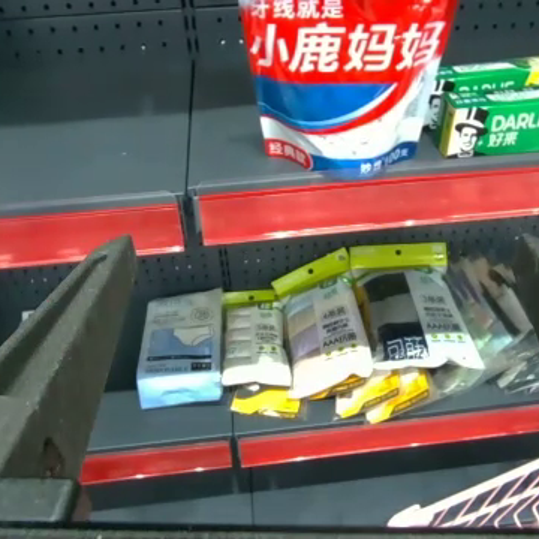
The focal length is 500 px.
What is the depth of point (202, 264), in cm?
79.5
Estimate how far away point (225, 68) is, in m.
0.57
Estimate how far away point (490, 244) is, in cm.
86.6
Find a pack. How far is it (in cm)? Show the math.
Pixel: (343, 53)
Edge pixels: (255, 89), (431, 89)
Size in pixels = 431 − 255 = 176 px
Physical size ≈ 12.5 cm
Distance = focal length × physical size / size in pixels = 500 × 12.5 / 176 = 35.5 cm
